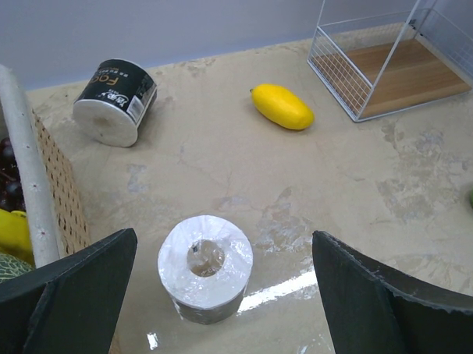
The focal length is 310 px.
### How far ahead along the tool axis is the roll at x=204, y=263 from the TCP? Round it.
3 inches from the fingertips.

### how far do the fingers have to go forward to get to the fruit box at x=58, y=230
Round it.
Roughly 3 inches.

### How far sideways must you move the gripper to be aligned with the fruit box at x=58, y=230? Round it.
Maybe 6 inches left.

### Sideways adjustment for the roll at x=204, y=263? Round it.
Should be 1 inch left.

